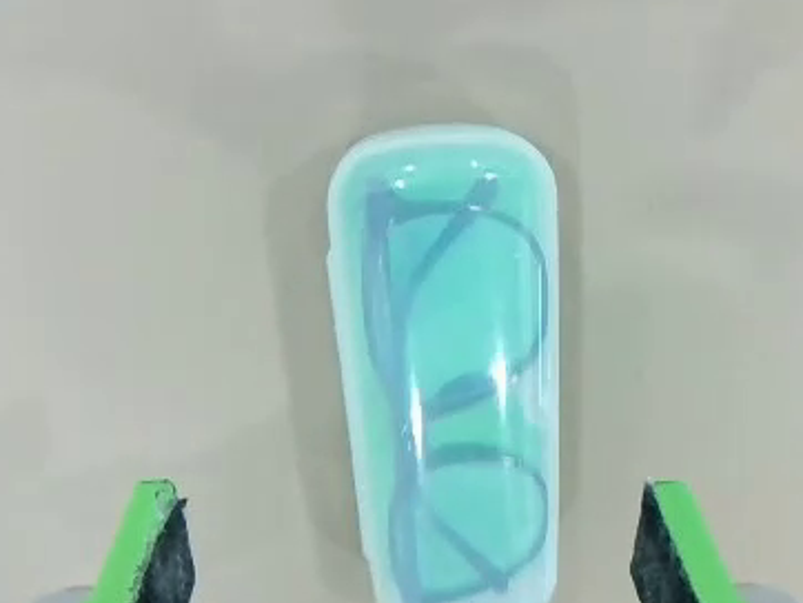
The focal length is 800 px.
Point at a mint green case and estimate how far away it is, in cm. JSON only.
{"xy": [442, 213], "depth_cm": 20.4}
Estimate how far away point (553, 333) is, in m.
0.23
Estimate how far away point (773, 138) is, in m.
0.23
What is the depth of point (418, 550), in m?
0.23
